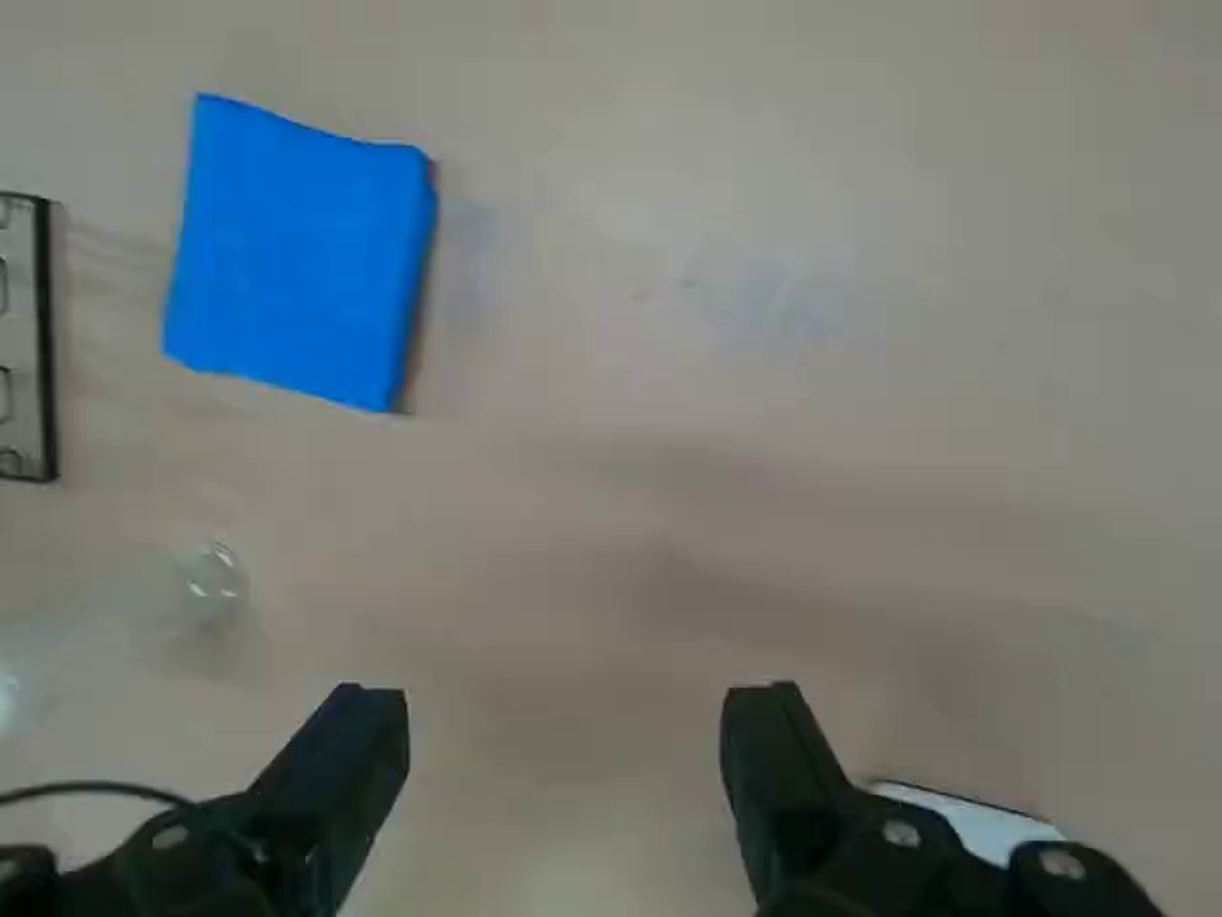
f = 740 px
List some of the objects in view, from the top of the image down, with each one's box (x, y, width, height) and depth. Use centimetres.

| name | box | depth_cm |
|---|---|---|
| blue folded cloth | [162, 94, 275, 317] | 50.7 |
| gray metal plate | [0, 193, 57, 287] | 60.1 |
| clear glass | [0, 543, 248, 194] | 61.1 |

